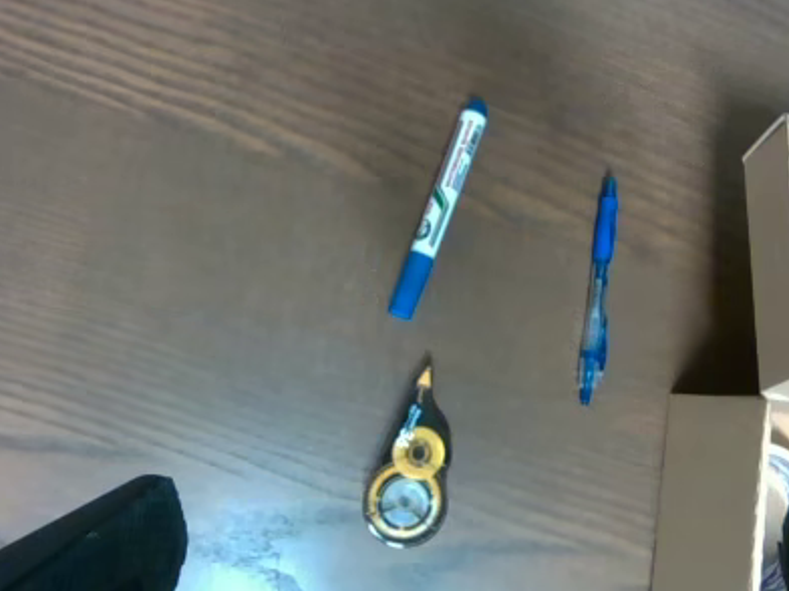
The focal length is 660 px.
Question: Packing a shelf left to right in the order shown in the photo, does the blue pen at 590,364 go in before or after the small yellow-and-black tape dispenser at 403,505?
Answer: after

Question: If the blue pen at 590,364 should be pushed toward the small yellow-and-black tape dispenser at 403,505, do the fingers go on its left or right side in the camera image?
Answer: right

